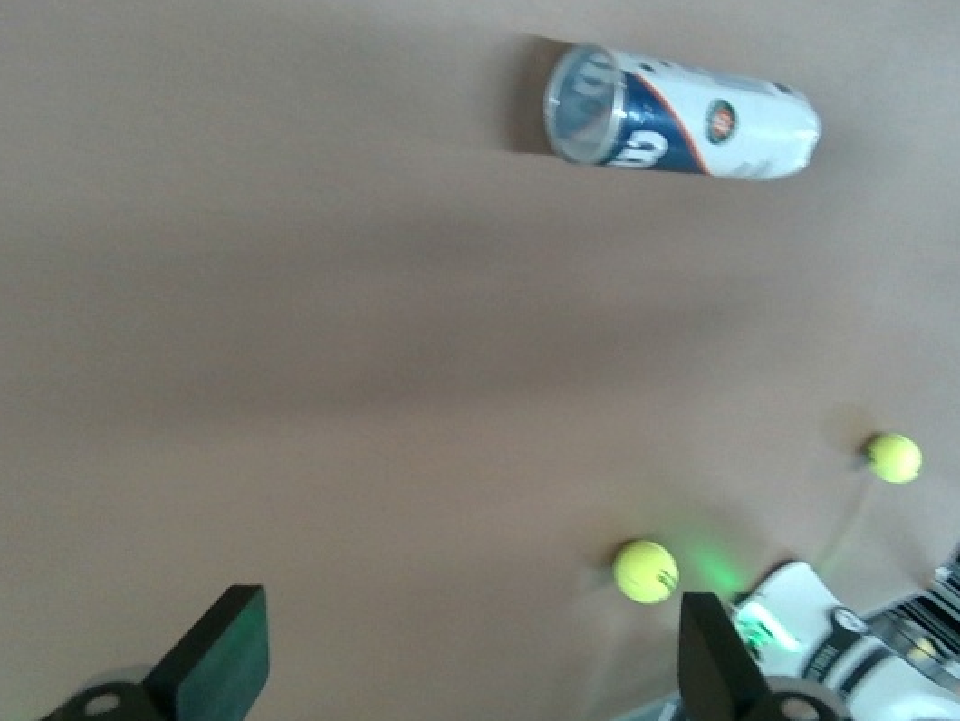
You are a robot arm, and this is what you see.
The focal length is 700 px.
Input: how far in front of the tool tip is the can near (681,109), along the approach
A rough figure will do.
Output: 31 centimeters
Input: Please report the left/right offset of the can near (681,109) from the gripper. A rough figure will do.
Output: right 12 centimeters
